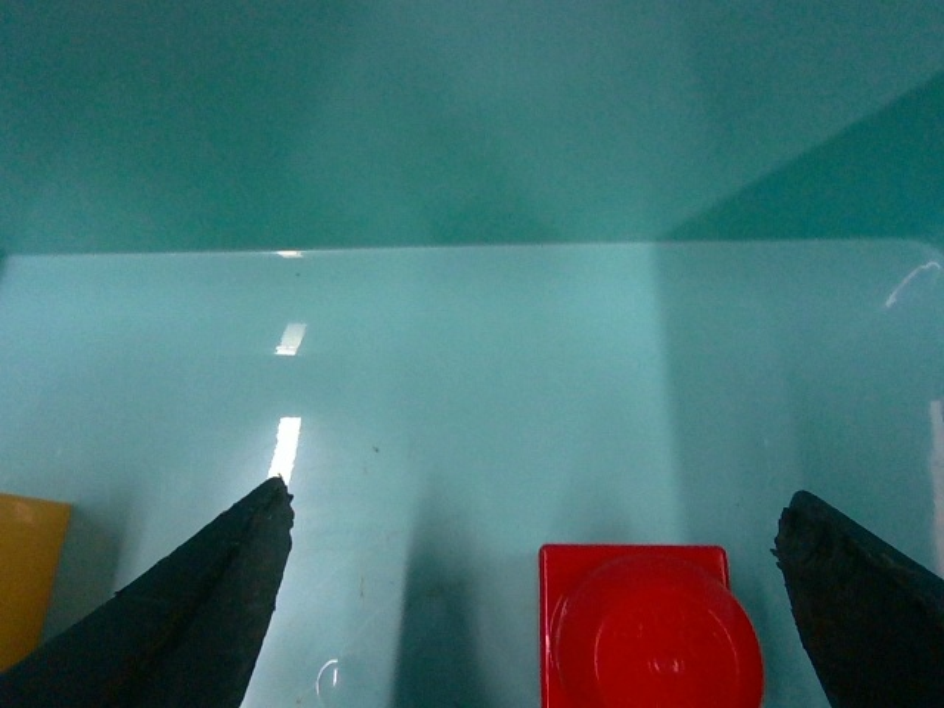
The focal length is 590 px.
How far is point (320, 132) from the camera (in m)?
0.12
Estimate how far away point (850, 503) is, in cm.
13.7
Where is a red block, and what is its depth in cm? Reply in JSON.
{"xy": [649, 629], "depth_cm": 8.1}
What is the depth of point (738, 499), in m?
0.14
